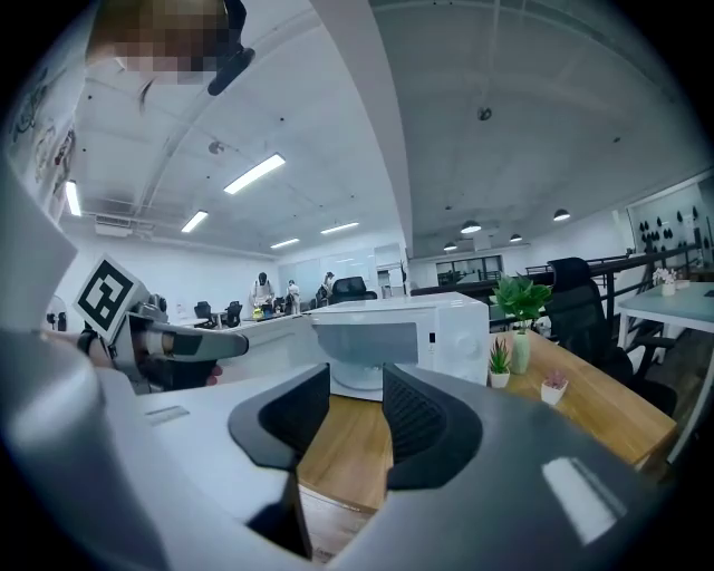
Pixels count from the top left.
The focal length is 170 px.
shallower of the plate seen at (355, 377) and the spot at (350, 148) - the plate seen at (355, 377)
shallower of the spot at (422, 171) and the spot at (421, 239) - the spot at (422, 171)
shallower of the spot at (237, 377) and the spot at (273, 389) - the spot at (273, 389)
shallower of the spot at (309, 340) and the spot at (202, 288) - the spot at (309, 340)
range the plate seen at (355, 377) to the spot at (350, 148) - 10 ft
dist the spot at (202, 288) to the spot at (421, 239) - 21 ft
